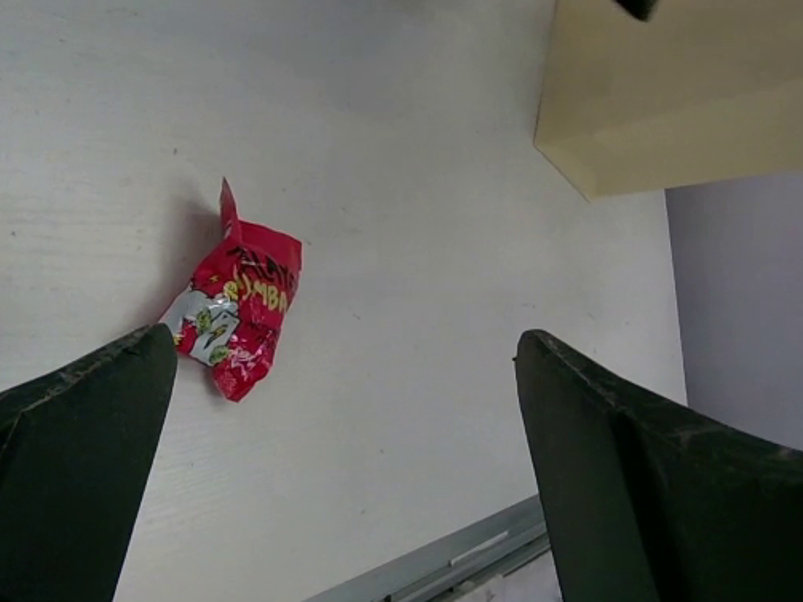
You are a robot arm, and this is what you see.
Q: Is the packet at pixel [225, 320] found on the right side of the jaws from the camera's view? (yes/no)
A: no
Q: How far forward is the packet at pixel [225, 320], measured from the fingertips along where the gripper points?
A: 9 cm
